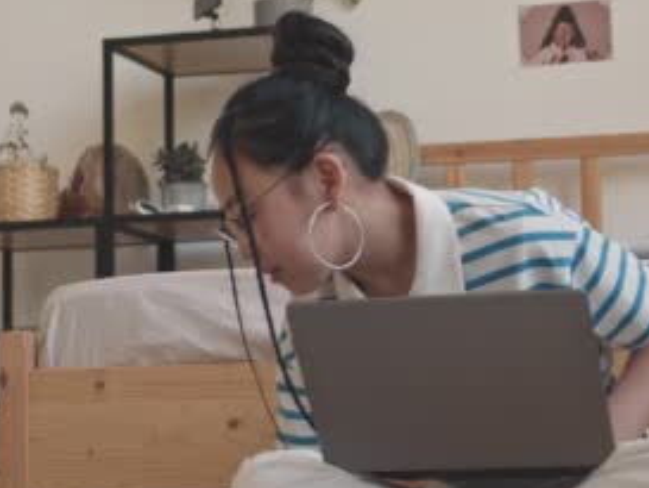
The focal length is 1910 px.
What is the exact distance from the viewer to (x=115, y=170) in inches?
143

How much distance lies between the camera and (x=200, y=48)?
3610mm

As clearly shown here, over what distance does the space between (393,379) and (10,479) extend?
892 millimetres

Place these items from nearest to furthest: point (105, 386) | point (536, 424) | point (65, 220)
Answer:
point (536, 424)
point (105, 386)
point (65, 220)

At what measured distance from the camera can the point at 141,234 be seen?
145 inches

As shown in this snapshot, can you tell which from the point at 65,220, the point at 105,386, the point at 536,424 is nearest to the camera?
the point at 536,424

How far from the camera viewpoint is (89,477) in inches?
90.5

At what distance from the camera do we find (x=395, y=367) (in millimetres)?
1556

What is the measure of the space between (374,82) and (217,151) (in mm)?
2089

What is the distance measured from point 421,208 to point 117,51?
81.7 inches

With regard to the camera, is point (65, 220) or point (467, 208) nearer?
point (467, 208)

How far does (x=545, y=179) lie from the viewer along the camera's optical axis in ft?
12.0

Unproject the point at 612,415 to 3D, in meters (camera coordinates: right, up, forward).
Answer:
(0.25, -0.15, 1.64)

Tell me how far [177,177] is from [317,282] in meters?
1.95

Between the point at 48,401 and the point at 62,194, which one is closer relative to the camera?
the point at 48,401

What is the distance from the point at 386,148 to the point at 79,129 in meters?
2.27

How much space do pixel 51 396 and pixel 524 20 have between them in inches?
64.6

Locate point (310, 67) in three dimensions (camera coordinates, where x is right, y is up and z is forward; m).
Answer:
(-0.01, 0.15, 1.64)

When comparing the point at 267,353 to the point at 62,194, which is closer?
the point at 267,353

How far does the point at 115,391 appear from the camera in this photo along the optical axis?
90.6 inches

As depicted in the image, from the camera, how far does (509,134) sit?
3651 mm

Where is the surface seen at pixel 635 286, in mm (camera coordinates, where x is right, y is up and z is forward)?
(270, -37, 1648)

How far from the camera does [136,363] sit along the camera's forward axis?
2391mm
